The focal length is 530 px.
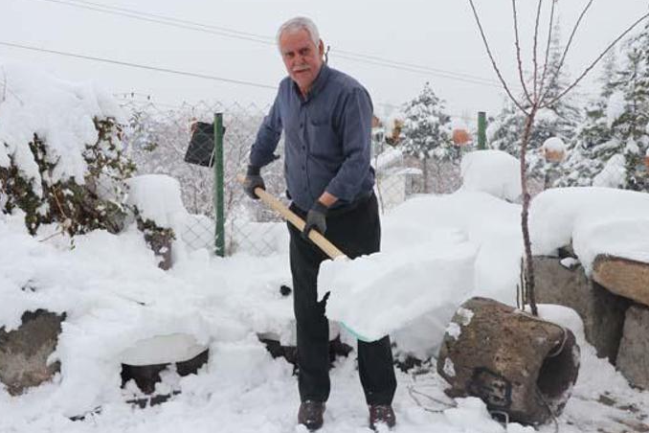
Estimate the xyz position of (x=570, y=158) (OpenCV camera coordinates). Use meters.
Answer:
(5.30, -1.25, 11.49)

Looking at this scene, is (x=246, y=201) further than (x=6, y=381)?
Yes

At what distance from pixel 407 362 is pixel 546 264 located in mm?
1126

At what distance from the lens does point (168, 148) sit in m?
10.6

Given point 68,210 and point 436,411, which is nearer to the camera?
point 436,411

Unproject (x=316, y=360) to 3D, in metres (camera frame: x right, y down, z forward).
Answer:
(-0.04, 0.69, 2.55)

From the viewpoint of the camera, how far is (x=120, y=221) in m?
3.71

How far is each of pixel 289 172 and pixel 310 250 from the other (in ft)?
1.33

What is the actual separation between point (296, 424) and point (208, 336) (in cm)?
72

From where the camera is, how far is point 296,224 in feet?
8.05

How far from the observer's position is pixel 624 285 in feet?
9.25

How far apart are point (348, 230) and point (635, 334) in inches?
67.3

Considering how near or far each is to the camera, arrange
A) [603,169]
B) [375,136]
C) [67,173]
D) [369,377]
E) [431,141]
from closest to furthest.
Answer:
1. [369,377]
2. [67,173]
3. [375,136]
4. [603,169]
5. [431,141]

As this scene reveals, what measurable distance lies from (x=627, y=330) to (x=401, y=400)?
133 centimetres

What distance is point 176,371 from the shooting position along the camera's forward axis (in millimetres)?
2781

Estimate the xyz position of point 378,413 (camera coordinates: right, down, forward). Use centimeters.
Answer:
(25, 90, 244)

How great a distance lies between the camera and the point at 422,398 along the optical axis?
276 cm

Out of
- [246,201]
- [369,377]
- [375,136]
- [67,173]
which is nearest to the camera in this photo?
[369,377]

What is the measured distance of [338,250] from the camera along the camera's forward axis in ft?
7.57

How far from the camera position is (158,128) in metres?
7.96

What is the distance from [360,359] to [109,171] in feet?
7.35

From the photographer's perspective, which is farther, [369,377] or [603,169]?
[603,169]

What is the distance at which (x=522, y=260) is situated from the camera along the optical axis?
11.1 ft
